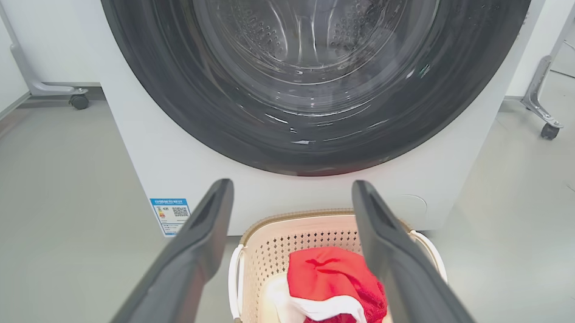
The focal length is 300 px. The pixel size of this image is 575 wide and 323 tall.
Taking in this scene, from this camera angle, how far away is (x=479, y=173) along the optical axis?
80.1cm

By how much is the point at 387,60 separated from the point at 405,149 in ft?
0.429

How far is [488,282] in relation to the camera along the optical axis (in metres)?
0.557

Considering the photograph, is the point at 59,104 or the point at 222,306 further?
the point at 59,104

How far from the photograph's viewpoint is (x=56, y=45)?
833 mm

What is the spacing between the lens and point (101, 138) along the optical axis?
0.882m

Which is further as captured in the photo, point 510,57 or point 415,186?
point 415,186

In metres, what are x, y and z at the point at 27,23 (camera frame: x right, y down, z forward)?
(-0.721, -0.380, 0.791)

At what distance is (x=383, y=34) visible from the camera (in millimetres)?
395

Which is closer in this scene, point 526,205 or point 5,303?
point 5,303

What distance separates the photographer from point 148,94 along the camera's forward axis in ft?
1.335

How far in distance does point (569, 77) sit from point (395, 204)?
1487mm

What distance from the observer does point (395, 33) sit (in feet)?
1.280

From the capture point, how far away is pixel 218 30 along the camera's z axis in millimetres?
383

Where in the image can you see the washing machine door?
[140,78]

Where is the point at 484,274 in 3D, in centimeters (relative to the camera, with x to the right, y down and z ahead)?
(37.8, 21.8, 57.1)

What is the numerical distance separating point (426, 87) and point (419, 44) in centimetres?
6.0

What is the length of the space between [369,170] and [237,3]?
0.327 m
